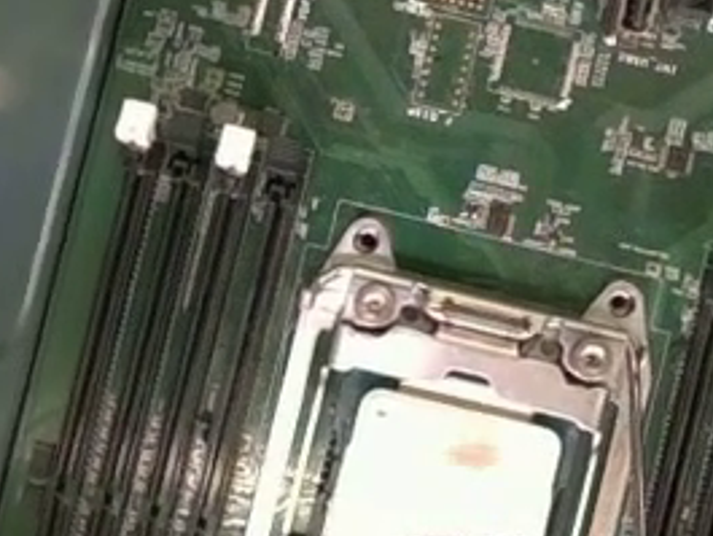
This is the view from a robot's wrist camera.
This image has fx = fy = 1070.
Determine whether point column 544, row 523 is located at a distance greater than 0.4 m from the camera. nope
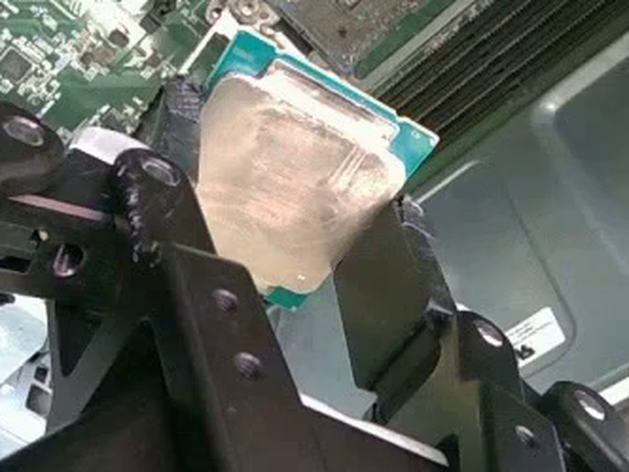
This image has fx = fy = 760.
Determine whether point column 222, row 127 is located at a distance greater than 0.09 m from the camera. yep
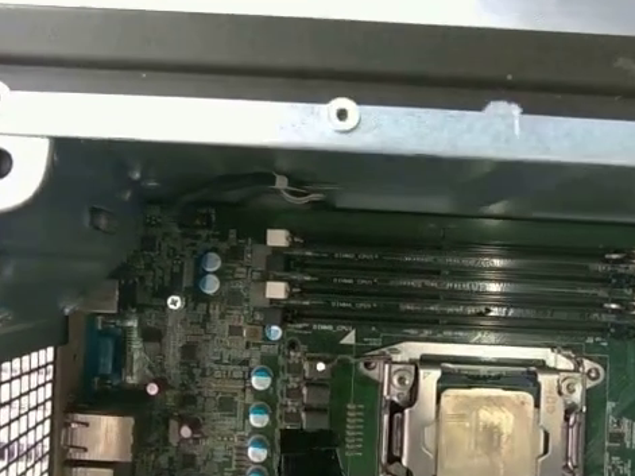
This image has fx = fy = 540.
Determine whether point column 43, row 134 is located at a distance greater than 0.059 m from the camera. yep
